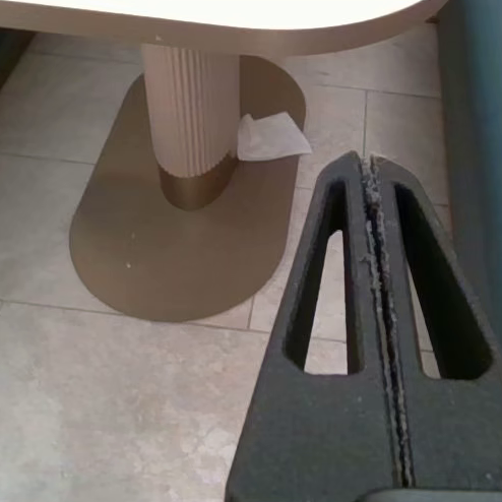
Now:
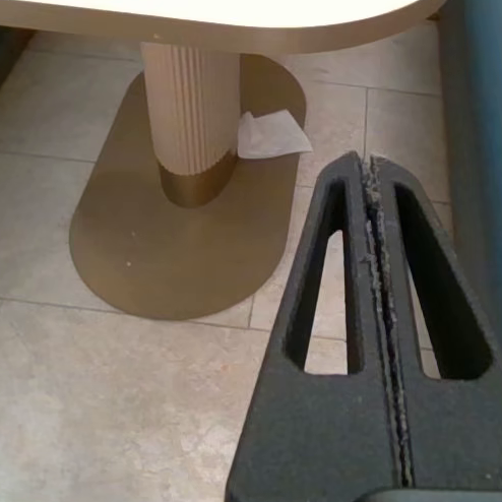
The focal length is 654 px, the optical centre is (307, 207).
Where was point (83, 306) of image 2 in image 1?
[83, 308]
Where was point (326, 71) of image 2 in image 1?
[326, 73]
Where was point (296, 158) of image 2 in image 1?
[295, 160]
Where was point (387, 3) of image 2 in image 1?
[386, 5]
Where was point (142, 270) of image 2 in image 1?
[142, 272]
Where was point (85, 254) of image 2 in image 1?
[85, 256]
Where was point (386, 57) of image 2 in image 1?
[385, 59]
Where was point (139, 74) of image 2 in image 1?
[139, 76]
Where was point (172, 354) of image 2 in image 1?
[172, 355]
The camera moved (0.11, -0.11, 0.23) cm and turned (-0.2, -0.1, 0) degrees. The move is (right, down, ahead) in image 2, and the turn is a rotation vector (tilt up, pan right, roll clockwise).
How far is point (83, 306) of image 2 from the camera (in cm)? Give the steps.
In image 1: (83, 308)
Lens distortion: small
With the camera's turn undone = (83, 308) rotated by (0.2, 0.1, 0) degrees = (84, 306)
Shift in x = 84 − 83 = 1 px, too small to triangulate
Depth by eye ≈ 104.7 cm
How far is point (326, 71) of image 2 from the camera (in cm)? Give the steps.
In image 1: (326, 73)
Lens distortion: small
With the camera's turn undone = (326, 73) rotated by (0.2, 0.1, 0) degrees = (327, 71)
Shift in x = 327 − 326 = 1 px, too small to triangulate
Depth by eye ≈ 146.1 cm
